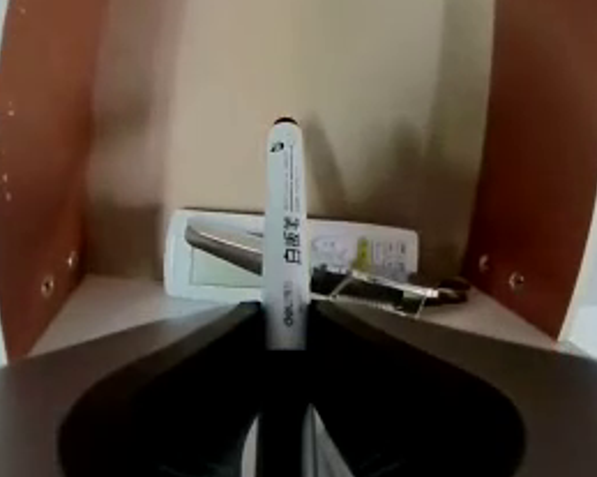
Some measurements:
**Question:** how far the spot at (x=243, y=134) from the spot at (x=326, y=44)
Give it in centimetres. A rough figure will do. Answer in a sentence.
**Answer:** The actual distance between the spot at (x=243, y=134) and the spot at (x=326, y=44) is close to 7 cm.

**Question:** The spot at (x=199, y=88) is how far from the camera, in centimetres? A rough figure will do. Answer in a sentence.
**Answer:** From the viewpoint of this photo, the spot at (x=199, y=88) is 17 cm away.

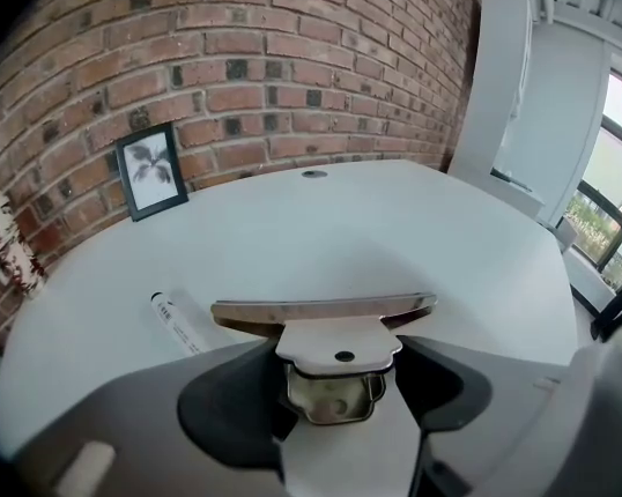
**Question:** how far the spot at (x=287, y=200) from the spot at (x=487, y=238)
Give it in centimetres. A rough figure will do. Answer in a sentence.
**Answer:** The actual distance between the spot at (x=287, y=200) and the spot at (x=487, y=238) is close to 34 cm.

**Question:** The spot at (x=287, y=126) is how far from the camera, in centimetres? A rough figure will do. Answer in a sentence.
**Answer:** From the viewpoint of this photo, the spot at (x=287, y=126) is 37 cm away.

